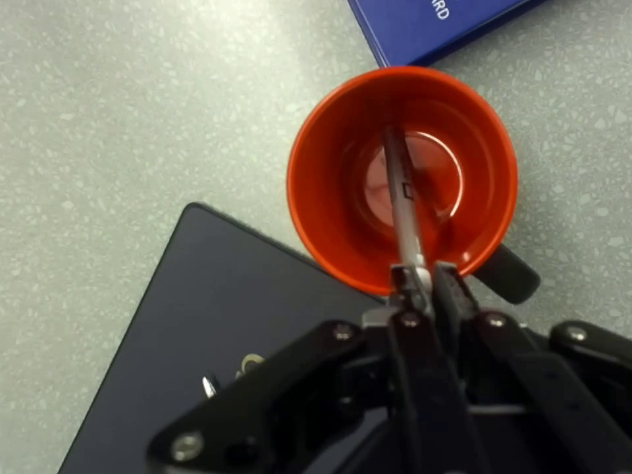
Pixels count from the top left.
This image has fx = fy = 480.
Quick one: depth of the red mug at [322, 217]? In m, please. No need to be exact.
0.22 m
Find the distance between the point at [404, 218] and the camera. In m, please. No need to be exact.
0.19 m
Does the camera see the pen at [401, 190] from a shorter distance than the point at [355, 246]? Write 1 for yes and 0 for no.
1
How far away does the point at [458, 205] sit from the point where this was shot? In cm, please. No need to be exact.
25 cm
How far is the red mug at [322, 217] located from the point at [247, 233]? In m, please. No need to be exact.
0.08 m
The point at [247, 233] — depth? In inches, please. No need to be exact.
11 in
